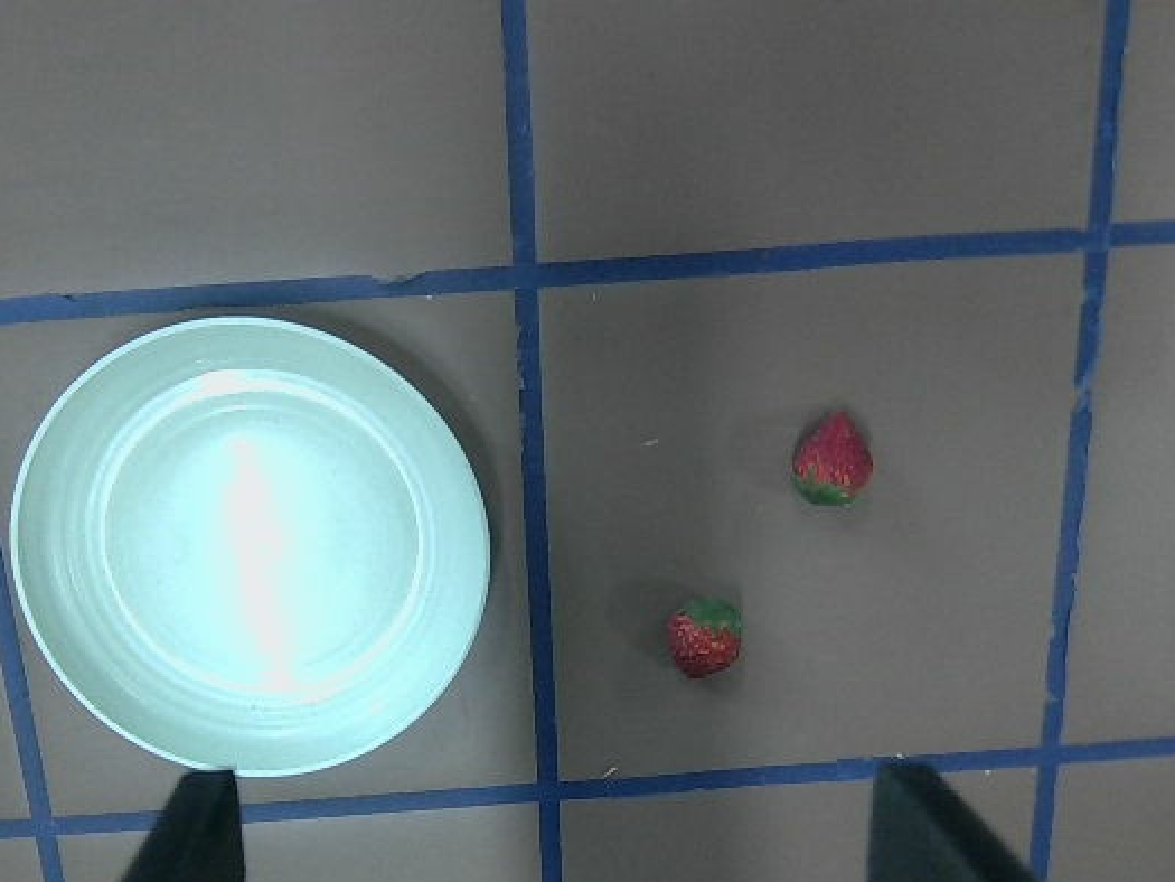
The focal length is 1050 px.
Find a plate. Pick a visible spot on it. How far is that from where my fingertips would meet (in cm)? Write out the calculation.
Where the fingertips would meet: pixel (554, 788), depth ~ 15.9 cm
Plate: pixel (249, 538), depth ~ 45.1 cm
Forward = object depth - fingertip depth = 45.1 - 15.9 = 29.2 cm
Right of the fingertips ~ -11.0 cm
Down from the fingertips ~ -3.7 cm
Total distance = sqrt(forward**2 + right**2 + down**2) = sqrt(29.2**2 + (-11.0)**2 + (-3.7)**2) = 31.4 cm
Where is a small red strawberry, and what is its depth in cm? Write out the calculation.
Pixel: (701, 627)
Edge pixels: (703, 598), (703, 674)
Size in the image = 674 - 598 = 76 px
Actual size ~ 3.3 cm
Distance from the camera = focal length * actual size / size in the image = 1050 * 3.3 / 76 = 45.6 cm
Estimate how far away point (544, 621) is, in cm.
47.3
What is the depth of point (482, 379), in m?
0.44
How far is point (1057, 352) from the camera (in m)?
0.45
